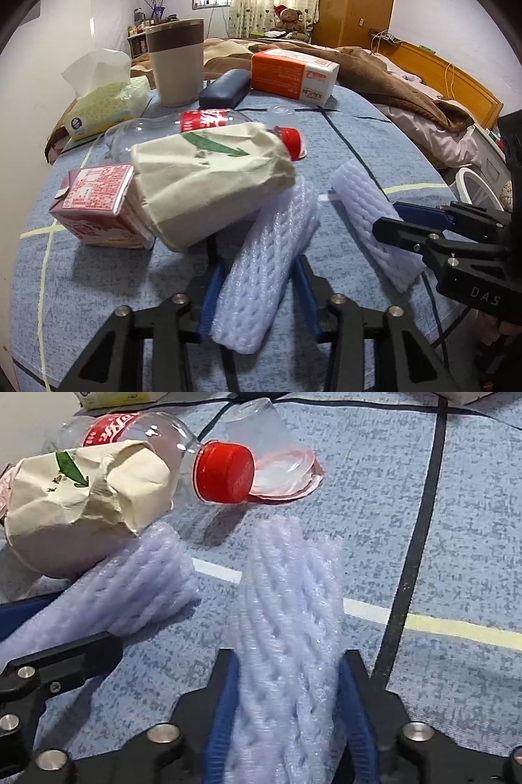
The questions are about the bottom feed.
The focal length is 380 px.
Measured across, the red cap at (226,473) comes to 3.0 centimetres.
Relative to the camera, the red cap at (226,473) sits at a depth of 16.6 centimetres.
